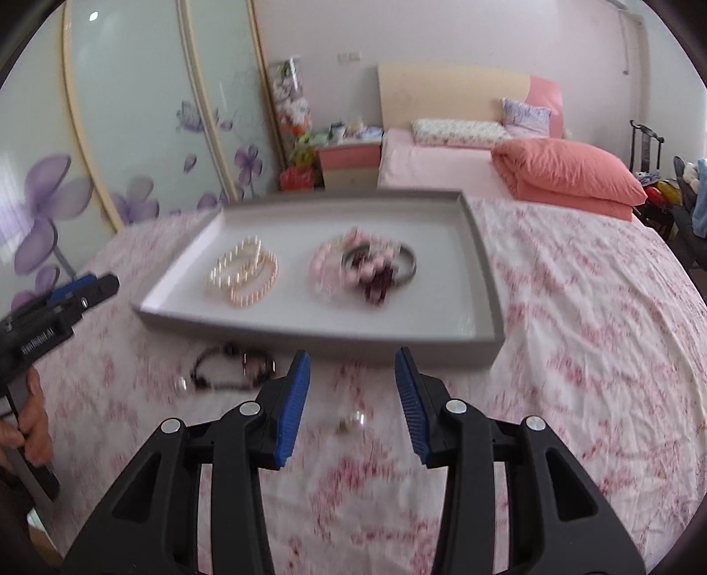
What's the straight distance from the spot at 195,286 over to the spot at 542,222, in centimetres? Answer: 42.3 centimetres
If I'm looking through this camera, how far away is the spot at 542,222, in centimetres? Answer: 28.0 centimetres
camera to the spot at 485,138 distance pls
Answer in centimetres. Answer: 134.8 centimetres
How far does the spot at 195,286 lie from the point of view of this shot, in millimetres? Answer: 265 millimetres
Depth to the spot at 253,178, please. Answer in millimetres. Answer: 1725 millimetres
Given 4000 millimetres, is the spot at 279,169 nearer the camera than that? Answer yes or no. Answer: yes
